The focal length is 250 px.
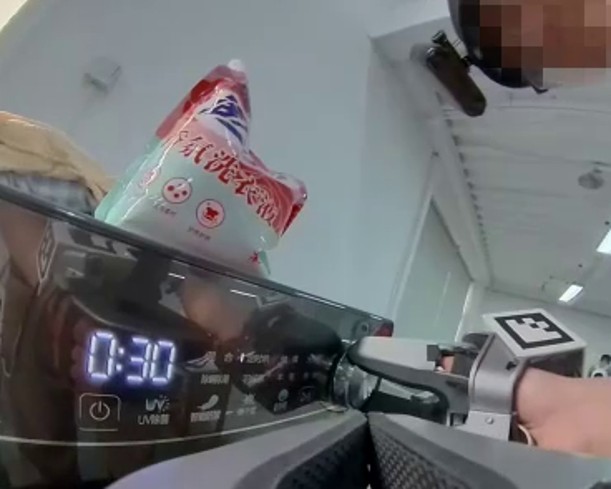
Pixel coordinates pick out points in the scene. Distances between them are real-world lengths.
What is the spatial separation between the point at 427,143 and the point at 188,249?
2207 mm

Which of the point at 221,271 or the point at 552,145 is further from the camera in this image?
the point at 552,145

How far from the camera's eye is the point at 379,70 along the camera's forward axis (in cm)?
140.1

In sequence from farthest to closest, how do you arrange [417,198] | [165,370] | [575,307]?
1. [575,307]
2. [417,198]
3. [165,370]

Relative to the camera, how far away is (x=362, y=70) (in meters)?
1.31

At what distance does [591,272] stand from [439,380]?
183.63 inches

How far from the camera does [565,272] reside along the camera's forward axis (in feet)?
8.87

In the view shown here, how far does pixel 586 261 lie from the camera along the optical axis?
2140 millimetres

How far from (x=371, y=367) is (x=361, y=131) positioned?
1411 mm

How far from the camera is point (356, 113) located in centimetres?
131.1

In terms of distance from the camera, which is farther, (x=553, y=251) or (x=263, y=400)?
(x=553, y=251)

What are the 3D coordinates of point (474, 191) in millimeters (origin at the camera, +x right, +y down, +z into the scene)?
(1873, -692, 2475)

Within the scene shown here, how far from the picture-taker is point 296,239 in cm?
113.9

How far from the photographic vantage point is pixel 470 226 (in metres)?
2.79

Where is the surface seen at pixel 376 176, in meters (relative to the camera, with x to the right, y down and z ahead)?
(0.413, -0.425, 1.492)

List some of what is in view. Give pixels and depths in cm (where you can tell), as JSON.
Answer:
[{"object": "display", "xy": [130, 358]}, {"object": "yellowish cloth", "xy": [5, 141]}, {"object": "dial", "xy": [351, 385], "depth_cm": 19.0}, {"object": "red-and-white bag", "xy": [215, 171], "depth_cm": 22.3}]

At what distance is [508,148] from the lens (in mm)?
1713

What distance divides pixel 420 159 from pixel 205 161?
2.02 meters
